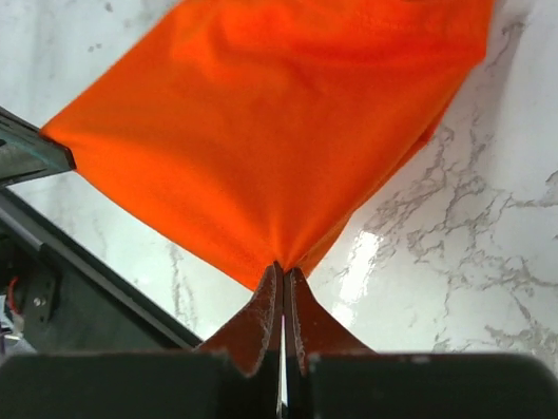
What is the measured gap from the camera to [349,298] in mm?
244

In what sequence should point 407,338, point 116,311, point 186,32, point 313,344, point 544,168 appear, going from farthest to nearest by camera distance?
1. point 116,311
2. point 186,32
3. point 407,338
4. point 544,168
5. point 313,344

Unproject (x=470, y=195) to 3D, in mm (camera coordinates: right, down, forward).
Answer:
(96, -7, 204)

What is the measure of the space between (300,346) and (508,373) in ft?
0.16

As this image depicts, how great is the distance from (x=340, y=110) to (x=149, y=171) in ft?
0.33

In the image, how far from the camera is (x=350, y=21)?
21.2cm

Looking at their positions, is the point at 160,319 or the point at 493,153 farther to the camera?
the point at 160,319

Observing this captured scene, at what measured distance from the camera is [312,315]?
0.10 meters

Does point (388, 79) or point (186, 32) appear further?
point (186, 32)

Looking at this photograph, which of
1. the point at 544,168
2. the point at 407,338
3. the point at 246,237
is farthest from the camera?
the point at 407,338

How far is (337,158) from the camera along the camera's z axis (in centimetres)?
18.7

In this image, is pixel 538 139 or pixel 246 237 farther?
pixel 538 139

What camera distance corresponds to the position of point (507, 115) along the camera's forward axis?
193mm

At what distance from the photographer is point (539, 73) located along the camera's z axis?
0.19m

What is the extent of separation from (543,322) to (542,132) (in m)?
0.09

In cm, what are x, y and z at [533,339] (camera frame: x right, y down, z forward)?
(12.1, 6.2, 19.0)

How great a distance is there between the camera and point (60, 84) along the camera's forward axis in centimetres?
41.1

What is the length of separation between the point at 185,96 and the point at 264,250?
0.406 ft

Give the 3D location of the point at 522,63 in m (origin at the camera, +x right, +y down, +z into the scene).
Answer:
(0.114, -0.068, 0.189)

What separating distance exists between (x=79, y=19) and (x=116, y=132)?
9.00 inches

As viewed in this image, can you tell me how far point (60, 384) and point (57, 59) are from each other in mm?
459

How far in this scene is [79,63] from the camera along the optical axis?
15.38 inches

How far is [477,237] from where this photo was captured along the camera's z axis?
203mm
